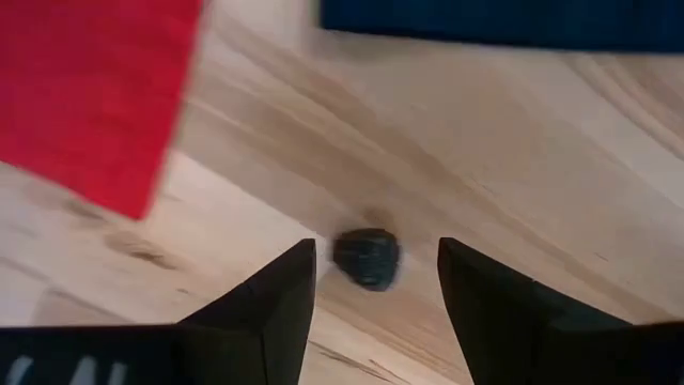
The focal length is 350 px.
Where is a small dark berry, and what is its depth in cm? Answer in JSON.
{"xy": [367, 257], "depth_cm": 12.9}
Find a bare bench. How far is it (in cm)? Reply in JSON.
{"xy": [513, 160], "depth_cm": 12.5}
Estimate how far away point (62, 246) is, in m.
0.147
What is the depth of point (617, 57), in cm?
11.1
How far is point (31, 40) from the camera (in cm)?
11.6
